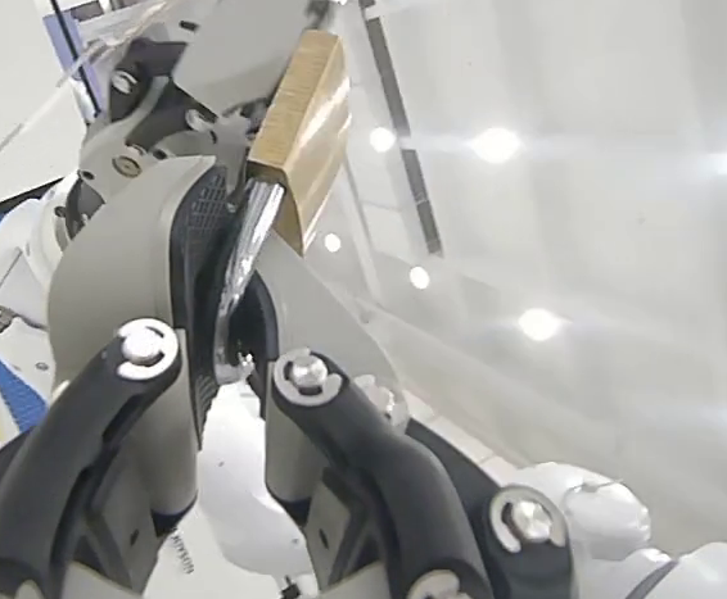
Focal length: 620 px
1. Find out if the point at 695,312 is farther than 6.3 m from the camera
Format: JSON
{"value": true}
2. Looking at this photo, is the point at 700,1 or the point at 529,399 farther from where the picture was taken? Format: JSON
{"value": "point at 529,399"}
3. How far does the point at 685,39 lie from the point of view of this shot? Measure in m. Format: JSON
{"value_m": 6.89}
4. How far does the camera sit from the point at 357,219? Measure in m. Format: JSON
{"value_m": 11.93}
